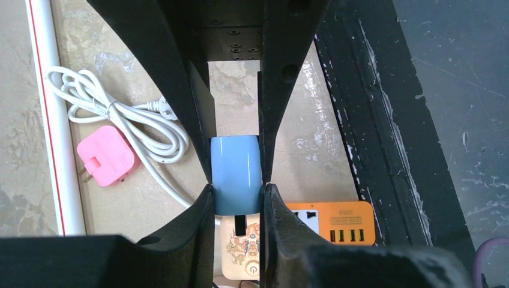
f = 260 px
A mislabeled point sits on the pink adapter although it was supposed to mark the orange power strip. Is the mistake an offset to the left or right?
left
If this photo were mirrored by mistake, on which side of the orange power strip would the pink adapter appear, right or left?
right
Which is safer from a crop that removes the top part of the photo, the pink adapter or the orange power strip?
the orange power strip
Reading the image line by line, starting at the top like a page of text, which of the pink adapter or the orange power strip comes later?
the orange power strip
